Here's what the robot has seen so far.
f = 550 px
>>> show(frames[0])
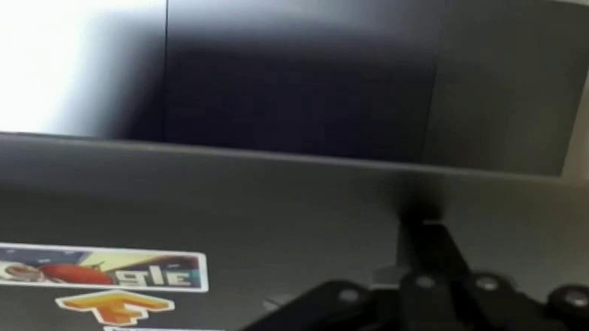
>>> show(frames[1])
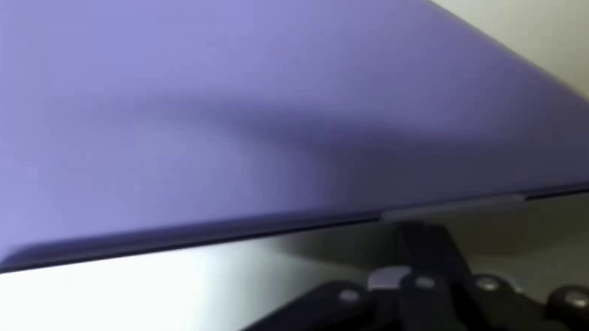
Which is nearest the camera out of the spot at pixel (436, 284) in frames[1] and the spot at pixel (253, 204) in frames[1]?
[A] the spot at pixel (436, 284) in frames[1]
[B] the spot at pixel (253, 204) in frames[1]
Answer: [A] the spot at pixel (436, 284) in frames[1]
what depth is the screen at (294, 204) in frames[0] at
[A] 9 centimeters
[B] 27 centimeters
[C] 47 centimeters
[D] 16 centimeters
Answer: [D] 16 centimeters
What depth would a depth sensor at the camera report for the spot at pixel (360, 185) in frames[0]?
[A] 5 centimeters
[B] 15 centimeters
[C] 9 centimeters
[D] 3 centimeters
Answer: [B] 15 centimeters
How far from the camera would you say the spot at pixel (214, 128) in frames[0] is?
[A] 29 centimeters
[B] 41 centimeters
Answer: [A] 29 centimeters
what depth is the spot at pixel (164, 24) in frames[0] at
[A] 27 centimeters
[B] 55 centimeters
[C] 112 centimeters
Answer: [A] 27 centimeters
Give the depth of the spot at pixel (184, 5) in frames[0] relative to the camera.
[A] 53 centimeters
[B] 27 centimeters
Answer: [B] 27 centimeters
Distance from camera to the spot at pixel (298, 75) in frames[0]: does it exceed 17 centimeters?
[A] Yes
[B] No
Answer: [A] Yes
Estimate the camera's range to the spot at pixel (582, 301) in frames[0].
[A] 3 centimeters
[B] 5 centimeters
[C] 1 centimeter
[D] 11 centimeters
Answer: [D] 11 centimeters
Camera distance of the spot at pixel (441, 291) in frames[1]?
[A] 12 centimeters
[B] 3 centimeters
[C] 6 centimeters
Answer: [A] 12 centimeters
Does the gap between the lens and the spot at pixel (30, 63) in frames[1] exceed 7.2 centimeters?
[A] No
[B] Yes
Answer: [B] Yes
